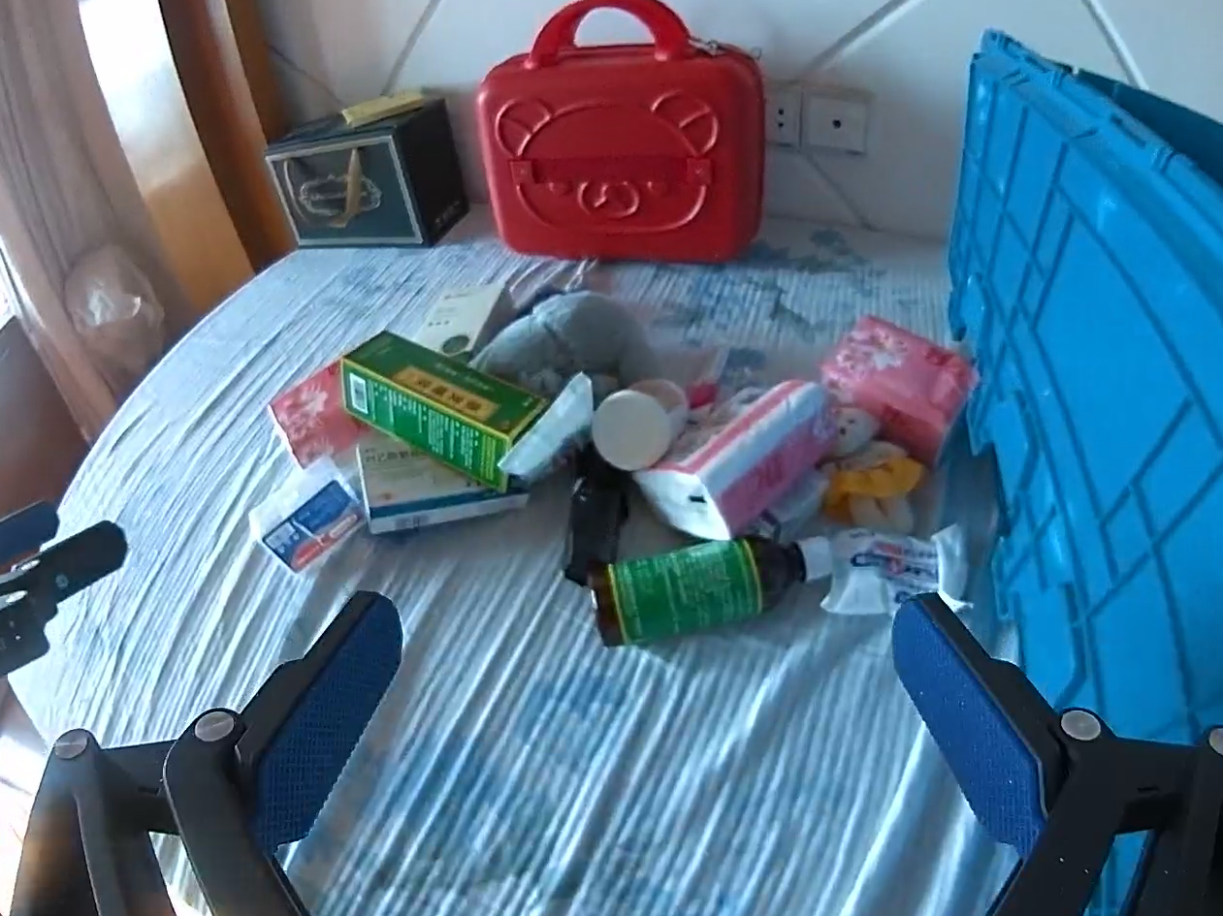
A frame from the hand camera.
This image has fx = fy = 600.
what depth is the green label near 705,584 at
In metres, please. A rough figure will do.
0.32
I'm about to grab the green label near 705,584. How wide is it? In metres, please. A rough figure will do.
0.05
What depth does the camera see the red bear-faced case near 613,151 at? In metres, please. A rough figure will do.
0.52
